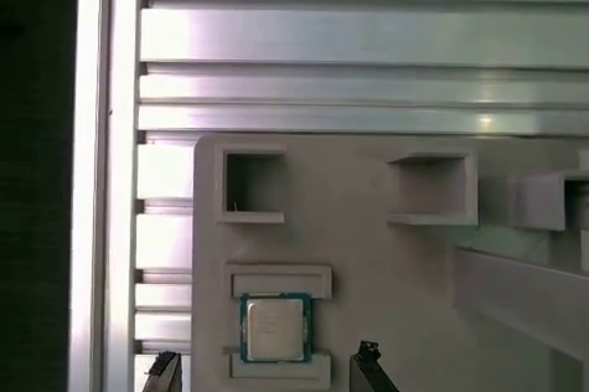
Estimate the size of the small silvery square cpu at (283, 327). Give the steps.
Actual size ≈ 3.7 cm
Endpoints: (241, 327), (310, 327)
Apparent size = 310 - 241 = 69 px
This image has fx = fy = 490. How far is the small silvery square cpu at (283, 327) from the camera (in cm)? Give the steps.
Distance = focal length × actual size / apparent size = 490 × 3.7 / 69 = 26.3 cm
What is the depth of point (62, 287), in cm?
113.2
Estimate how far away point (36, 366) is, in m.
1.13
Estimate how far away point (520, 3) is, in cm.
28.7
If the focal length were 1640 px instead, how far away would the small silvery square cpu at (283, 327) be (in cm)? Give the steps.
Distance = focal length × actual size / apparent size = 1640 × 3.7 / 69 = 87.9 cm
